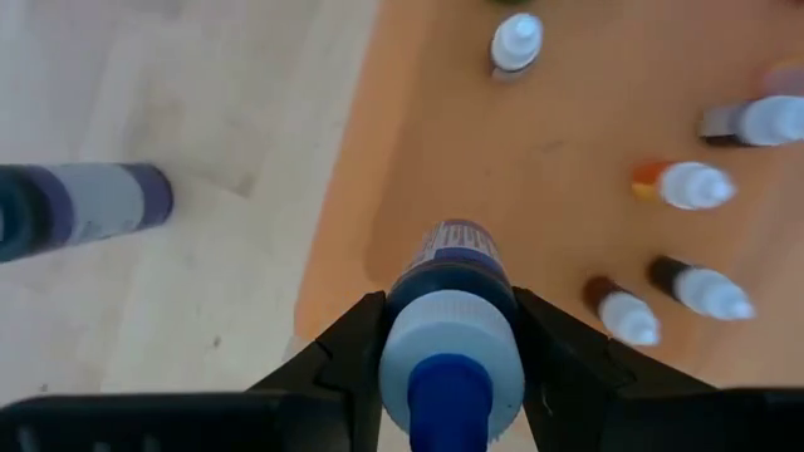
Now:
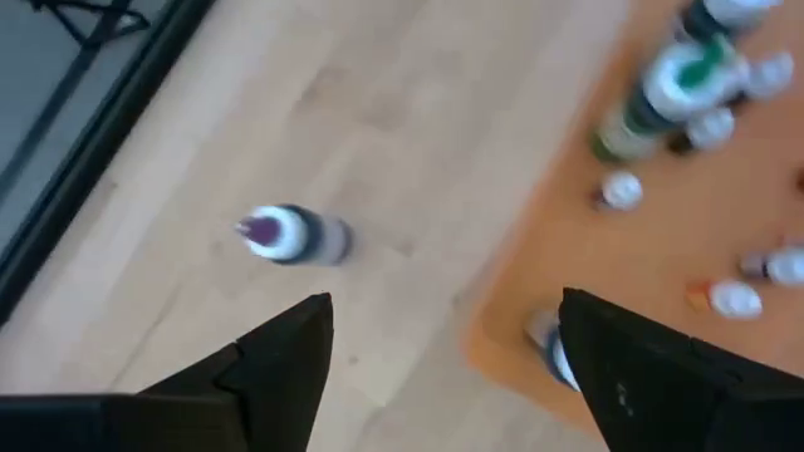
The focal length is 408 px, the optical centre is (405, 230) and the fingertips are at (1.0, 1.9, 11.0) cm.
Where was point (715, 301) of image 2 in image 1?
[665, 194]
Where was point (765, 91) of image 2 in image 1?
out of view
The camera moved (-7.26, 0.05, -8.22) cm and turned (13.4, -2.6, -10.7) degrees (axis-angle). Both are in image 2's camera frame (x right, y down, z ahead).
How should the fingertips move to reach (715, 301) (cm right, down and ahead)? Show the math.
Same point in image 1: (665, 194)
Lens distortion: small
Without the rotation = (665, 194) rotated by (-13.4, 2.6, 10.7) degrees = (691, 343)
Parallax in y = 343 − 301 = 42 px
Pixels from centre = 343 − 230 = 113 px
Depth = (focal length × move down − pixels from centre × move ahead) / parallax = (408 × 0.05 − 113 × (-8.22)) / 42 = (20.4 − (-928.86)) / 42 = 949.26 / 42 = 22.6 cm
Right of the camera ≈ 17.4 cm
Down from the camera ≈ 4.0 cm
Offset = (right, down, depth) − fingertips = (17.4, 4.0, 22.6) − (1.0, 1.9, 11.0) = (16.4, 2.1, 11.6) cm
Between the fingers? no
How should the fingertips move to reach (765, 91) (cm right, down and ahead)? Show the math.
Same point in image 1: out of view, so can't triangulate
Depth by eye ≈ 22.9 cm
Right of the camera ≈ 20.5 cm
Down from the camera ≈ -7.9 cm
Offset = (right, down, depth) − fingertips = (20.5, -7.9, 22.9) − (1.0, 1.9, 11.0) = (19.5, -9.8, 11.9) cm
Between the fingers? no
